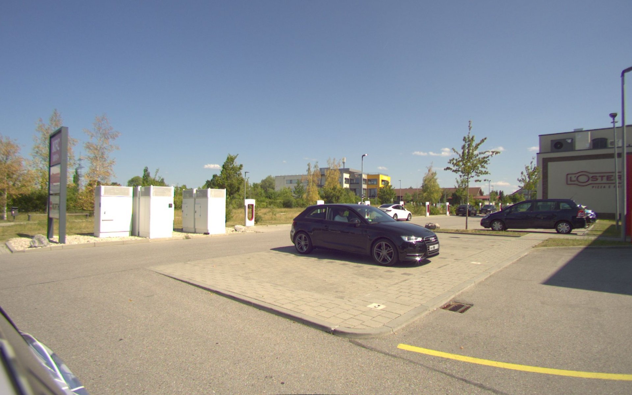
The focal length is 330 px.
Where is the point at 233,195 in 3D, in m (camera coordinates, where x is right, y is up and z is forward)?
(-7.21, 0.11, 30.48)

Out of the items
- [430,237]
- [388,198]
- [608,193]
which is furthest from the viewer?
[388,198]

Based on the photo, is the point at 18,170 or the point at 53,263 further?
the point at 18,170

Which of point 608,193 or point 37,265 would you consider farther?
point 608,193

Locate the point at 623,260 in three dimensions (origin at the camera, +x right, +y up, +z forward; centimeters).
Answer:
(783, -156, 822)

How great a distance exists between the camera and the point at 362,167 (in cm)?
3114

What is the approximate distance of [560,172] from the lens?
34844 mm

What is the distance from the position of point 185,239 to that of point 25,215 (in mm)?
25125

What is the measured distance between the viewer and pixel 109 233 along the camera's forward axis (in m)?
14.6

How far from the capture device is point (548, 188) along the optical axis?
35539 mm

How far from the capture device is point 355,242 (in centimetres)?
796

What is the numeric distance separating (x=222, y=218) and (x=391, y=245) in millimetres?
11357

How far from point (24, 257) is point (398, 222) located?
10901 millimetres

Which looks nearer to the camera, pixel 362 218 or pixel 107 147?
pixel 362 218

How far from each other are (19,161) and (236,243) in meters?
23.4

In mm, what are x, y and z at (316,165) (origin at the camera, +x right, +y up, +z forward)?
(1014, 5336, 58822)

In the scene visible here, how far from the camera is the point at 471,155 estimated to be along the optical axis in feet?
54.0

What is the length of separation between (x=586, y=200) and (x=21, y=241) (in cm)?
4452

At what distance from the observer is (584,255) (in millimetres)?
9081

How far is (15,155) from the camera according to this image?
25064mm

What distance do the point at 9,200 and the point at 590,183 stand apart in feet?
183

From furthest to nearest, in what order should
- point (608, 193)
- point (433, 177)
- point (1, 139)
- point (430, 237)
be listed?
point (433, 177)
point (608, 193)
point (1, 139)
point (430, 237)

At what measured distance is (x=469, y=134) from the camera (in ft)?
54.6
